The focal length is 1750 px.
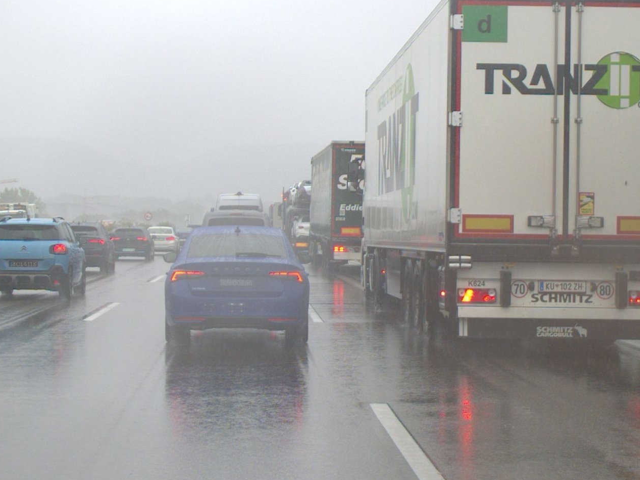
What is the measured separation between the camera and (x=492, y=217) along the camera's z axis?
18960 millimetres

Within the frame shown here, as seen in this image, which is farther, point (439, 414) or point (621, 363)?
point (621, 363)

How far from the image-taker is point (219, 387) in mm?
20251

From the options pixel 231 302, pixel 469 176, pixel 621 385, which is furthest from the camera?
pixel 621 385

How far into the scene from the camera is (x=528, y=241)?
746 inches

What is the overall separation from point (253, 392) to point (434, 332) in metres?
2.46

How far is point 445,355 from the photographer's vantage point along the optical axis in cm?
1912

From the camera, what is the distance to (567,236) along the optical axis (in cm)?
1894

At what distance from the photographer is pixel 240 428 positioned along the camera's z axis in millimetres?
20254

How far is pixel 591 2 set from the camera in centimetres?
1898

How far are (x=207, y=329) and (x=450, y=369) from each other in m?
3.16

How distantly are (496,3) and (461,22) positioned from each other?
1.43ft

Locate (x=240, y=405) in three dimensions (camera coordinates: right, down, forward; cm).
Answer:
(-92, 191, 2026)

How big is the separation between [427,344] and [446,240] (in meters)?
1.15

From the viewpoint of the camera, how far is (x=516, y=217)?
18962mm

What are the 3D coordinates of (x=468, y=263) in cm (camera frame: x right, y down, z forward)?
(160, 26, 1893)

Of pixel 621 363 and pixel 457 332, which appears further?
pixel 621 363

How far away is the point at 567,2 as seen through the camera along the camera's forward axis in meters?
19.0

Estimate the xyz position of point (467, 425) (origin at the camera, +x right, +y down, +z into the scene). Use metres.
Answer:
(1.59, 1.98, 18.88)

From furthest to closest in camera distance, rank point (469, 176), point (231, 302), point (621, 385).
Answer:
point (621, 385), point (231, 302), point (469, 176)

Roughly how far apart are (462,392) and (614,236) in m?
2.35

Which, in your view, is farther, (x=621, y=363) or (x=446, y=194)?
(x=621, y=363)

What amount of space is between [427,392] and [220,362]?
8.94 feet
